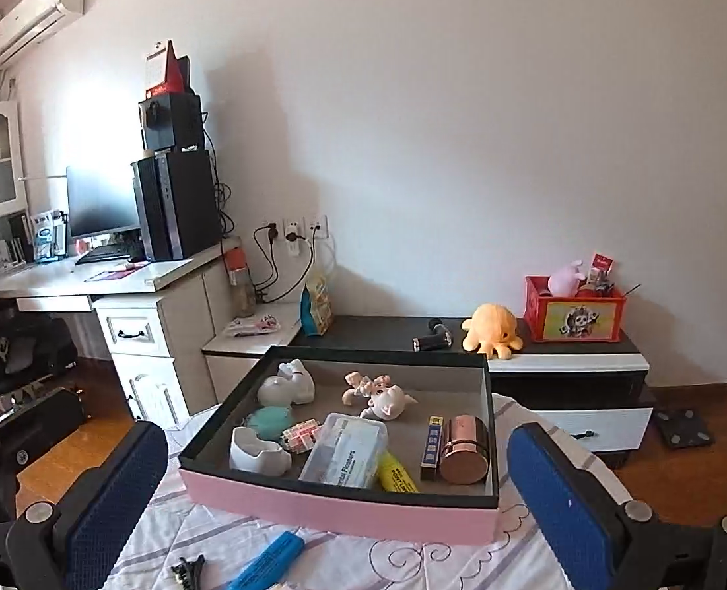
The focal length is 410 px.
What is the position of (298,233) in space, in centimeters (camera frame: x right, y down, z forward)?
(-24.5, -23.7, 153.2)

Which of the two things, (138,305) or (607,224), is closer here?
(138,305)

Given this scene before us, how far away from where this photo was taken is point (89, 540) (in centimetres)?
5.7

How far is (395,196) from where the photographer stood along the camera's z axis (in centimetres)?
142.4

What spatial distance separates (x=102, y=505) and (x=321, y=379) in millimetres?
470

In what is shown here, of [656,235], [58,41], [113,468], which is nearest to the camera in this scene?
[113,468]

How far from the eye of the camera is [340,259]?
1535 mm

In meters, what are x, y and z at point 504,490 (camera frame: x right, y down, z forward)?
(0.136, 0.182, 0.338)

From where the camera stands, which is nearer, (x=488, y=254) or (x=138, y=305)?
(x=138, y=305)

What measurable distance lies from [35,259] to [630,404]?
9.528 ft

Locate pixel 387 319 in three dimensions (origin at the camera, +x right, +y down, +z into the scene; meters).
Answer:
(0.090, 0.091, 1.543)

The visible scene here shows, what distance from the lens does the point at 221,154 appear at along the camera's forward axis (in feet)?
4.867

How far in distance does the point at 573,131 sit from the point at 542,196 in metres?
0.273

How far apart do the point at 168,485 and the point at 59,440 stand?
30.1cm

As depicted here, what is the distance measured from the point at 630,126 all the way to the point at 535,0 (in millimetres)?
570

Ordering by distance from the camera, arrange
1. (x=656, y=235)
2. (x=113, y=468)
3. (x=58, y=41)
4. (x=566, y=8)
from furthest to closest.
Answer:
(x=58, y=41), (x=656, y=235), (x=566, y=8), (x=113, y=468)

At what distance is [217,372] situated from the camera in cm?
133.8

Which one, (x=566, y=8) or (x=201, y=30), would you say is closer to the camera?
(x=566, y=8)

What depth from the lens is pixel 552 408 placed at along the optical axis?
44.36 inches

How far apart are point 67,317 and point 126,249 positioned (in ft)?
2.986

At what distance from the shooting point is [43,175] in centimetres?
167.9

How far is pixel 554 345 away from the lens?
1.231 meters

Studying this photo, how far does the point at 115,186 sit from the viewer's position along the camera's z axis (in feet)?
4.717
